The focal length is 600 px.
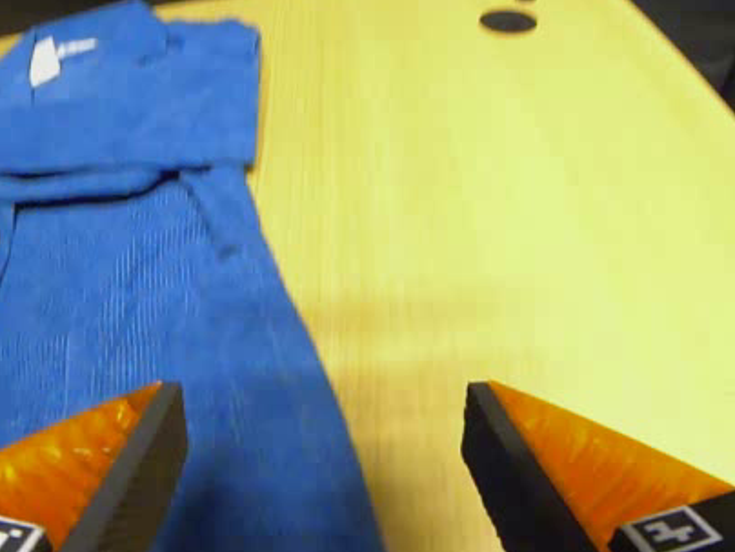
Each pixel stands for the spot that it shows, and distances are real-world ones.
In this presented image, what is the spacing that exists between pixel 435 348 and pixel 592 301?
0.093 meters

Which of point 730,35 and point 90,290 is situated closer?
point 90,290

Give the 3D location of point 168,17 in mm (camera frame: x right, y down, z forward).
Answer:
(-226, -327, 570)

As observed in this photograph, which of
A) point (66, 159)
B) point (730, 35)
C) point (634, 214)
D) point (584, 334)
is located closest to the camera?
point (584, 334)

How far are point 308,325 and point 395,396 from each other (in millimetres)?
67

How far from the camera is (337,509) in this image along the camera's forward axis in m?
0.242

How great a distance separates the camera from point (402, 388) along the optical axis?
0.290 meters

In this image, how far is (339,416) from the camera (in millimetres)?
270

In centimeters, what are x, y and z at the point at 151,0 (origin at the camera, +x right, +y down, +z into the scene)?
(-25.3, -36.0, 57.7)

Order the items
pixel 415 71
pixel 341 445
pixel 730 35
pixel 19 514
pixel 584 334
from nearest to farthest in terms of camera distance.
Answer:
pixel 19 514
pixel 341 445
pixel 584 334
pixel 415 71
pixel 730 35

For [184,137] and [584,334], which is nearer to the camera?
[584,334]

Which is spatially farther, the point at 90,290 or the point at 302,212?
the point at 302,212

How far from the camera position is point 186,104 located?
434mm

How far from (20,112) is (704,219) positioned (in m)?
0.582

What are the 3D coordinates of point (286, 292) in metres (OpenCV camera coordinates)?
(-0.043, 0.011, 0.315)

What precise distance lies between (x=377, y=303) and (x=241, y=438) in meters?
0.113

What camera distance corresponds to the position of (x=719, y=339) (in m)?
0.281

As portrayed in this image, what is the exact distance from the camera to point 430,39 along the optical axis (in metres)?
0.492

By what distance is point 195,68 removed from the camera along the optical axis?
472mm

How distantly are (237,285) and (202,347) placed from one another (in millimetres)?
46

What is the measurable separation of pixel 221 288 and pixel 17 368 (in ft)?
0.436

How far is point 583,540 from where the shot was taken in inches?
3.44

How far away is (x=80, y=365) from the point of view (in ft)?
0.953
